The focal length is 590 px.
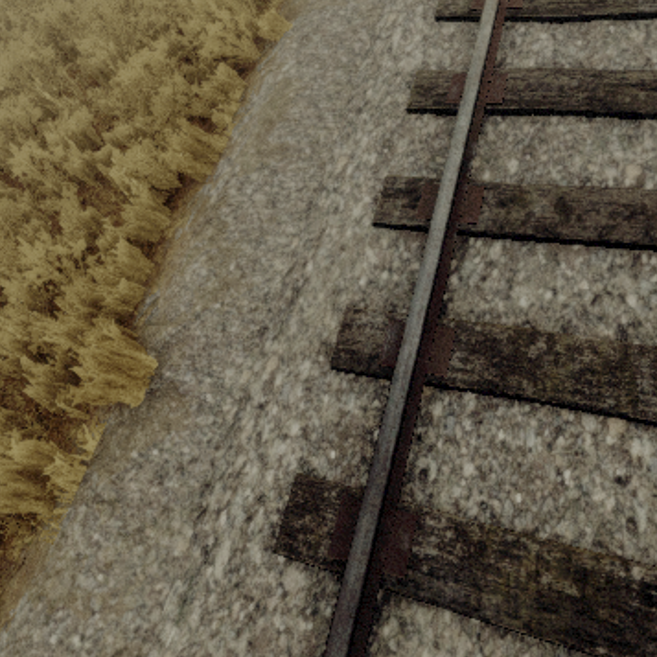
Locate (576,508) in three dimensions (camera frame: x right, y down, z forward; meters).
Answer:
(1.17, 0.83, 2.82)

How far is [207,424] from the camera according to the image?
3730mm

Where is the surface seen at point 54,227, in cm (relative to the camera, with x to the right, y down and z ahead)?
(-260, -100, 568)

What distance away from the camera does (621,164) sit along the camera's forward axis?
11.4 feet

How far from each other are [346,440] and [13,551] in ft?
8.36

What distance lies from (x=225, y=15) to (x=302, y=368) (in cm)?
373

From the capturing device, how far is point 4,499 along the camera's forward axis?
4023mm

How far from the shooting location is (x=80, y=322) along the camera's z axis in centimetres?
450

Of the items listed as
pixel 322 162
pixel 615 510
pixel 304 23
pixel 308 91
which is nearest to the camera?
pixel 615 510

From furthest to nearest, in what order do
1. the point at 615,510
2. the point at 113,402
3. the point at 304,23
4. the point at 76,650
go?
the point at 304,23 > the point at 113,402 > the point at 76,650 > the point at 615,510

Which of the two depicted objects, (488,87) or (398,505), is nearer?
(398,505)

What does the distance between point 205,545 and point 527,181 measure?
2849 mm

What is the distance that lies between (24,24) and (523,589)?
7913 mm

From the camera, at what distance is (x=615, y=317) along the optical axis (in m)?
3.11

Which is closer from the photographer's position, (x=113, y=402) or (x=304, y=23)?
(x=113, y=402)

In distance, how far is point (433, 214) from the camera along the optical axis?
3430mm

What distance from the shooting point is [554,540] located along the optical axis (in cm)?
280

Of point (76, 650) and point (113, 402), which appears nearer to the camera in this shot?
point (76, 650)

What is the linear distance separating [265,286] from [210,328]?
18.1 inches

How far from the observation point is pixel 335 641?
269 cm

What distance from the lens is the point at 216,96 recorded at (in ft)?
17.5

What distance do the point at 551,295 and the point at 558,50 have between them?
1.99 m

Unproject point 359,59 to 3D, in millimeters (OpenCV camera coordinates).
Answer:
(269, -2270, 4715)
